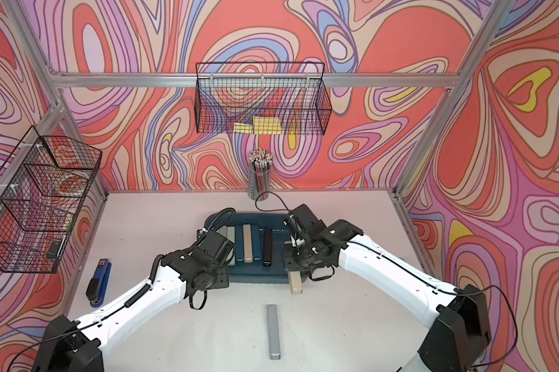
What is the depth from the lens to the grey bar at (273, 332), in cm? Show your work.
Edges: (272, 305), (274, 359)
True span ≈ 14.1 cm
Span in the image = √((274 − 272)² + (359 − 305)²) = 54 px
Focal length ≈ 310 px
Depth = focal length × true span / span in the image = 310 × 14.1 / 54 = 80.9 cm
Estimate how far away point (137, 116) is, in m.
1.02
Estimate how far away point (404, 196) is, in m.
1.26
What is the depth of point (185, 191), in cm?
126.0
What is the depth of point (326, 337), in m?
0.87
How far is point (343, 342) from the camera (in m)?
0.87
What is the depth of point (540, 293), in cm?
68.1
